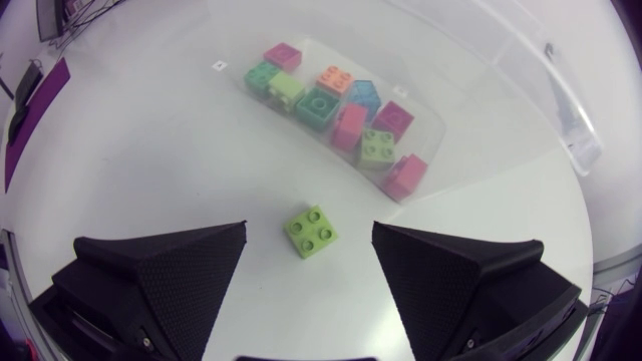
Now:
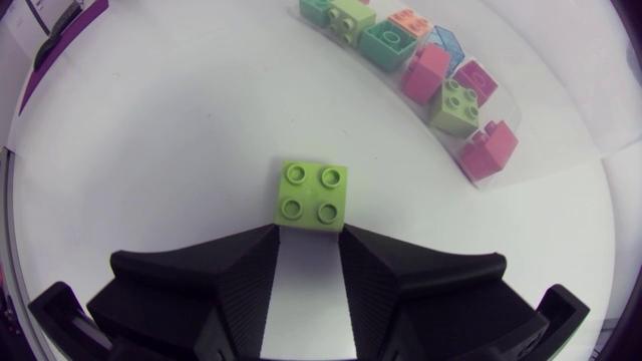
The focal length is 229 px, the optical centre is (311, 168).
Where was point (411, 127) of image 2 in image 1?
[342, 172]
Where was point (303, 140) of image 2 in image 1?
[267, 200]
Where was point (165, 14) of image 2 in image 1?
[130, 92]
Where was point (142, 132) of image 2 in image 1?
[148, 211]
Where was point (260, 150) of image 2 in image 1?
[240, 213]
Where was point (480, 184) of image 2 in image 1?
[402, 201]
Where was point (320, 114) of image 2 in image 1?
[275, 178]
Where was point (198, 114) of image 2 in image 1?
[188, 192]
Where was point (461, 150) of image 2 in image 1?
[384, 181]
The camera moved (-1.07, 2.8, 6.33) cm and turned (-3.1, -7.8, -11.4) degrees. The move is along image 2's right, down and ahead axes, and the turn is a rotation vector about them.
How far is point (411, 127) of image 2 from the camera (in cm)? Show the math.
In image 1: (342, 172)
Lens distortion: too large to triangulate
Depth ≈ 14.2 cm
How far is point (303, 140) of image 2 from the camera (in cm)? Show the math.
In image 1: (267, 200)
Lens distortion: small
With the camera's turn undone = (267, 200) rotated by (3.1, 7.8, 11.4) degrees = (295, 181)
Shift in y = 181 − 140 = 41 px
Pixels from centre = 181 − 168 = 13 px
Depth = (focal length × move down − pixels from centre × move ahead) / shift = (229 × 2.8 − 13 × 6.33) / 41 = (641.2 − 82.29) / 41 = 558.91 / 41 = 13.6 cm
